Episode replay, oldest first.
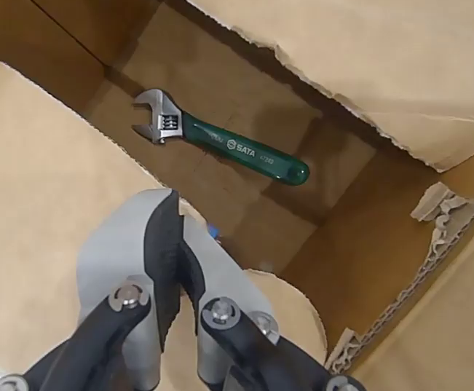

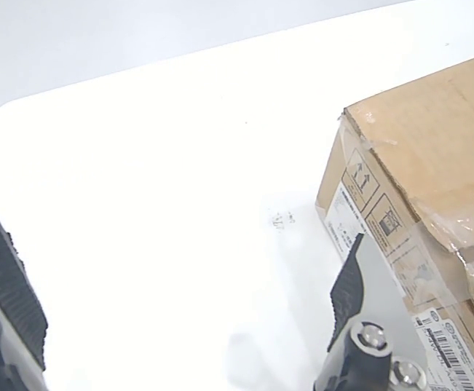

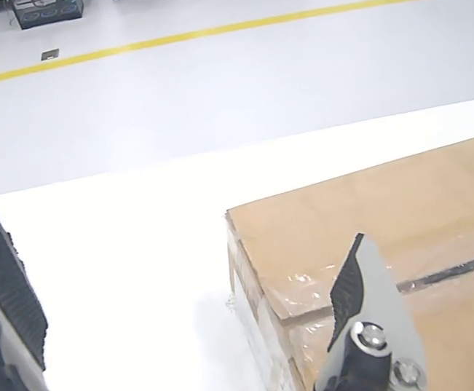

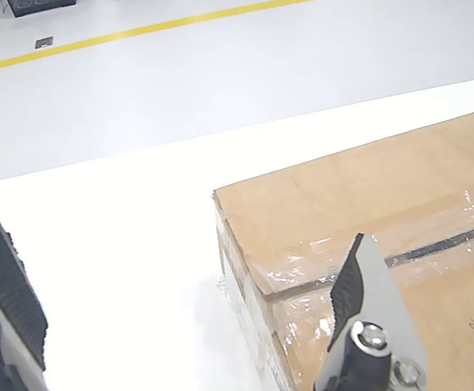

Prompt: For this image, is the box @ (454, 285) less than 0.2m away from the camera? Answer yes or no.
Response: No

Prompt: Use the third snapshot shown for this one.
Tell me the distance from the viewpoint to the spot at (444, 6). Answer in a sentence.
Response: The z-distance from the camera to the spot at (444, 6) is 2.385m.

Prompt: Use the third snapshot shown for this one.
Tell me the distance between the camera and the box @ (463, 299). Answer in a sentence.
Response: The distance from the camera to the box @ (463, 299) is 0.266m.

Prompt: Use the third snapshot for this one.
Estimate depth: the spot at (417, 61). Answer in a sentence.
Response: Seen from the camera, the spot at (417, 61) lies at a depth of 1.964m.

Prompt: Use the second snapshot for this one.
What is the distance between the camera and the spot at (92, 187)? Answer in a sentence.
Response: Looking through the camera, the spot at (92, 187) is about 0.433m away.

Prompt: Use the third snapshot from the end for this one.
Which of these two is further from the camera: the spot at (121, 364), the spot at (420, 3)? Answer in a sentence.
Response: Looking at the spot at (121, 364) and the spot at (420, 3), the one further back is the spot at (420, 3).

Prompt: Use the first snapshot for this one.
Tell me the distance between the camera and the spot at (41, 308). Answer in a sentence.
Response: The spot at (41, 308) is at a depth of 0.139m.

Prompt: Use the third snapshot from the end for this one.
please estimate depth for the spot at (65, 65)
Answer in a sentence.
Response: Relative to the camera, the spot at (65, 65) sits at a depth of 1.367m.

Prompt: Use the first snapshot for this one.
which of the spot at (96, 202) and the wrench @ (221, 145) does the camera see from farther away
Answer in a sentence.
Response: In terms of distance to the camera, between the spot at (96, 202) and the wrench @ (221, 145) the larger belongs to the wrench @ (221, 145).

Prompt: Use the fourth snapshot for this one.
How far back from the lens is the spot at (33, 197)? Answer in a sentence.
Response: The distance from the camera to the spot at (33, 197) is 0.530m.

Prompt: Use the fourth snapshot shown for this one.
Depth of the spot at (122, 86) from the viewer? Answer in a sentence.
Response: The depth of the spot at (122, 86) is 1.761m.

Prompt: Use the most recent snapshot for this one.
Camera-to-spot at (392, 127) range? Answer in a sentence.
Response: The spot at (392, 127) lies at roughly 0.609m from the camera.

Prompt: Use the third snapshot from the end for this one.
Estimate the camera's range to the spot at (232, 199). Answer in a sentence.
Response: The photo places the spot at (232, 199) at a depth of 0.415m.

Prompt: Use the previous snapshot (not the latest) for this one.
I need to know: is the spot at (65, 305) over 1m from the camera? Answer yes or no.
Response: No

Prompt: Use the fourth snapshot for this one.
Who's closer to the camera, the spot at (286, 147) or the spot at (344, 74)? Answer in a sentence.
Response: In the depth comparison of the spot at (286, 147) and the spot at (344, 74), the closer one is the spot at (286, 147).

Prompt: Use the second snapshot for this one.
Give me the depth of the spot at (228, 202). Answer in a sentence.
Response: The depth at the spot at (228, 202) is 0.414m.

